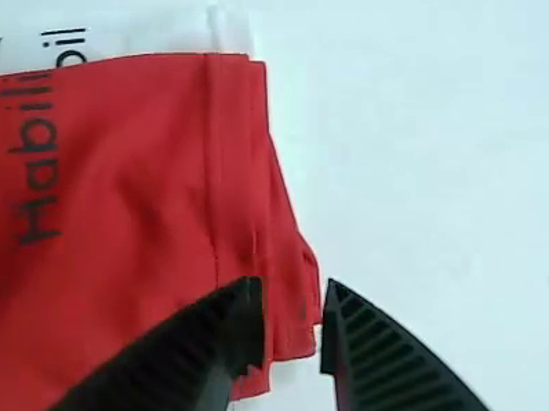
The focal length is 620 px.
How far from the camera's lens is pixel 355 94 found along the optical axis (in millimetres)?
295

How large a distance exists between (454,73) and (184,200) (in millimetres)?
154

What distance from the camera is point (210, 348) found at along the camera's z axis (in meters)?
0.112

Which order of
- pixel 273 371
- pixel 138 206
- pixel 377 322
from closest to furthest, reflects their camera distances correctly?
pixel 377 322 → pixel 138 206 → pixel 273 371

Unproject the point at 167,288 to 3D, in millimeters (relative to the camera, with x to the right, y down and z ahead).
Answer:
(-40, 31, 234)

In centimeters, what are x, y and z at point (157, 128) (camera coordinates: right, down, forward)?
(-4.3, -2.9, 23.4)

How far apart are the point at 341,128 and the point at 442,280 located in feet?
0.284

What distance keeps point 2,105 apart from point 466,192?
0.676 feet

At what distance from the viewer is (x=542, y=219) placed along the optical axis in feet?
0.993

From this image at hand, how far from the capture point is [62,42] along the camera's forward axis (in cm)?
25.5

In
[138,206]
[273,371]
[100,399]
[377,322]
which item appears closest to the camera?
[100,399]

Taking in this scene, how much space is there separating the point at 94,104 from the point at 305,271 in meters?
0.102

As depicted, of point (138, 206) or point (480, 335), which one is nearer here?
point (138, 206)

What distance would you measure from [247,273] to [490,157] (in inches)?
5.57

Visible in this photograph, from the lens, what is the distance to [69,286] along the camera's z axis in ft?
0.744

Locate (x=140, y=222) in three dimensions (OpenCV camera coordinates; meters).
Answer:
(-0.049, 0.006, 0.230)

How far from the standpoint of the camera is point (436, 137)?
11.76 inches

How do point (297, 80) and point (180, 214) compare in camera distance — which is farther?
point (297, 80)

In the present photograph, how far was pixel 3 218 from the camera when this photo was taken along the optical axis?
0.750ft

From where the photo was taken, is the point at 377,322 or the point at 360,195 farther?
the point at 360,195

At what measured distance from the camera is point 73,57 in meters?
0.252

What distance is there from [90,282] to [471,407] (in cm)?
16.5

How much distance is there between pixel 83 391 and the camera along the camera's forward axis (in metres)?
0.099
